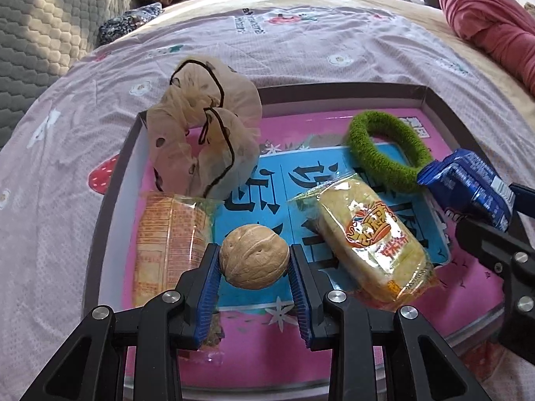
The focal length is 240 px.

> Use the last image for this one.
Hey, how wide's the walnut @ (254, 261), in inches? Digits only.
1.3
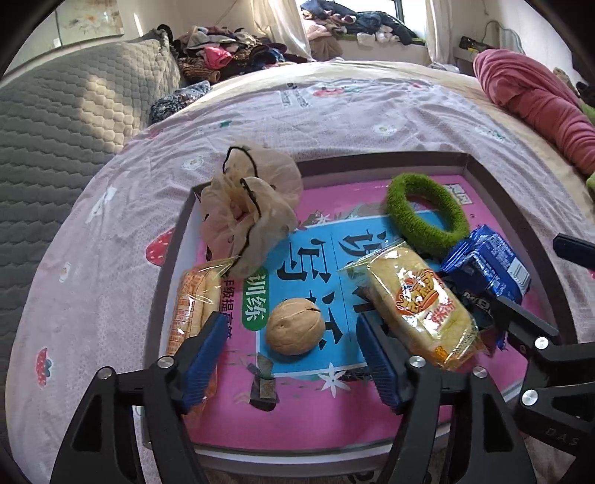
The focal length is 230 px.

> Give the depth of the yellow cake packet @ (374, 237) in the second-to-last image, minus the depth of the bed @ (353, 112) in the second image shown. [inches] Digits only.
-7.7
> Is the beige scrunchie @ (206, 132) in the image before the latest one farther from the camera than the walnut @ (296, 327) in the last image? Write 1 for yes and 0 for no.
1
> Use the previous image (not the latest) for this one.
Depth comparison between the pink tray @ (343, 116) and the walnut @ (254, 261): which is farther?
pink tray
